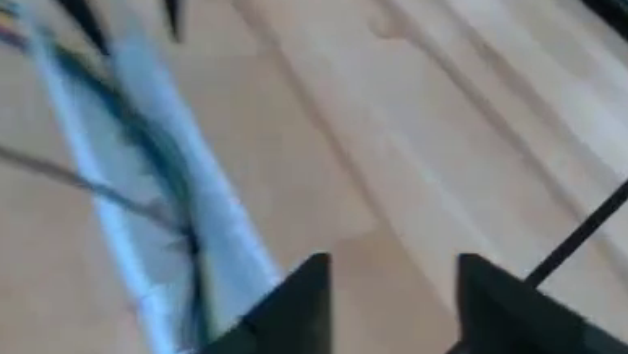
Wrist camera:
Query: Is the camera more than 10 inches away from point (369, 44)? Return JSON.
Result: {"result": true}
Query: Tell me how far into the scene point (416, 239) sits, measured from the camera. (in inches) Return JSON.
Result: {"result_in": 11.3}
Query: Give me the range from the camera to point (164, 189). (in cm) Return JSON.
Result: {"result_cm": 28.5}
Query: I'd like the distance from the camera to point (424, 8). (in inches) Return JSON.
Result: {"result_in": 16.8}
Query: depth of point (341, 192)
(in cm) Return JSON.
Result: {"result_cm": 30.0}
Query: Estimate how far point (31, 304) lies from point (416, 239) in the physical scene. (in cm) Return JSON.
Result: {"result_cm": 18.8}
